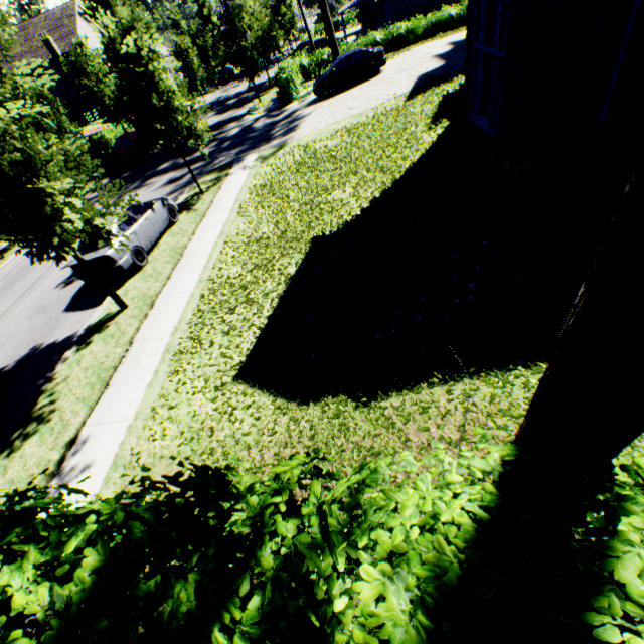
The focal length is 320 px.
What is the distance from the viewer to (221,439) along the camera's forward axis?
18.7ft

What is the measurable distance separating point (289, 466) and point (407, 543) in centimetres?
76

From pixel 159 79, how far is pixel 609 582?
642 inches

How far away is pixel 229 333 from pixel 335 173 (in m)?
7.62

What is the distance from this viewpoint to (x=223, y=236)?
37.1 ft

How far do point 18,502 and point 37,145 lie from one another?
6054 millimetres

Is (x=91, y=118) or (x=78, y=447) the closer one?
(x=78, y=447)

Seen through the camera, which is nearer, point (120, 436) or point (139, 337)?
point (120, 436)

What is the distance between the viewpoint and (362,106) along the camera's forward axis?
1673 centimetres

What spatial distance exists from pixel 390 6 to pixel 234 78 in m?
28.9

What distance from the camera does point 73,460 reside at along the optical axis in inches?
241

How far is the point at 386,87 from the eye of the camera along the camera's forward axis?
17625 millimetres

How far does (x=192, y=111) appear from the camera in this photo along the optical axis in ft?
44.2

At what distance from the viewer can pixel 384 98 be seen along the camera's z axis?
16.3 m

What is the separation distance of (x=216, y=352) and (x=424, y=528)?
6.30 m

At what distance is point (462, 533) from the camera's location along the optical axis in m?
1.58

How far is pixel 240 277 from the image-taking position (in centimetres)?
927

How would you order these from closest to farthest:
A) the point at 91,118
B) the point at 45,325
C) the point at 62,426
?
the point at 62,426 → the point at 45,325 → the point at 91,118

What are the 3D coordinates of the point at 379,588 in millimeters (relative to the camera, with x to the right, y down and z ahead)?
(277, 1275, 1543)

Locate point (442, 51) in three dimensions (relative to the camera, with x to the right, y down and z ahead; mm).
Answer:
(7031, -15798, 18828)

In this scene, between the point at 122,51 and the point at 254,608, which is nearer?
the point at 254,608

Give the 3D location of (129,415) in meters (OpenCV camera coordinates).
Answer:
(-3.93, 1.90, 6.57)

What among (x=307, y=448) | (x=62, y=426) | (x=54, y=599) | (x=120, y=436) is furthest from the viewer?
(x=62, y=426)
